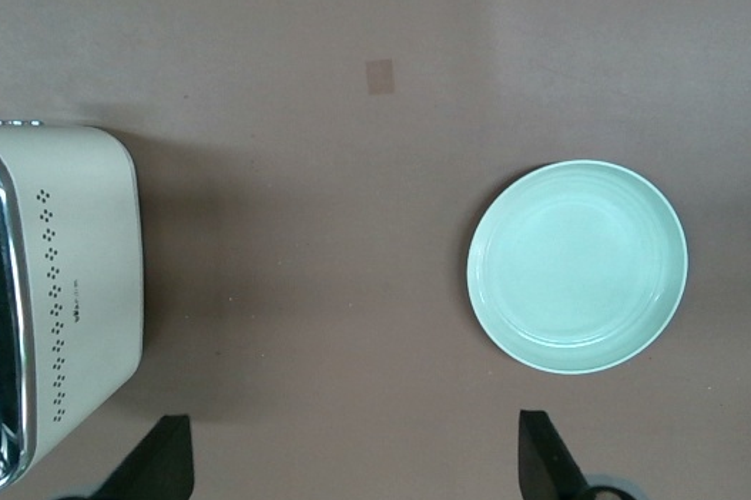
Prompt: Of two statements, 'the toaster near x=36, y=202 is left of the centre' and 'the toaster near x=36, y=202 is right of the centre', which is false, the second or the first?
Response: the second

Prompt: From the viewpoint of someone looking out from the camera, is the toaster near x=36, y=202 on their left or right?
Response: left

